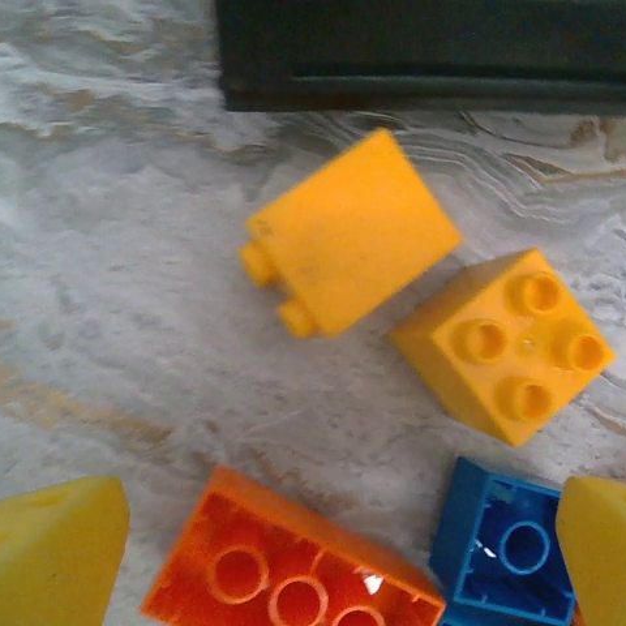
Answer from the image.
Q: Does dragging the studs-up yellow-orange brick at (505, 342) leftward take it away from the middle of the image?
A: no
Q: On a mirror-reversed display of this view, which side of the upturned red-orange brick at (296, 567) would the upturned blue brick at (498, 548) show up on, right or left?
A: left
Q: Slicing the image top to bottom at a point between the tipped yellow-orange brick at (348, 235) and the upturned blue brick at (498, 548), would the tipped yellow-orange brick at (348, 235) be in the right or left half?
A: left
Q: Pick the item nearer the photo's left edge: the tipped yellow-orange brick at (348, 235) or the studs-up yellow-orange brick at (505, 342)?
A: the tipped yellow-orange brick
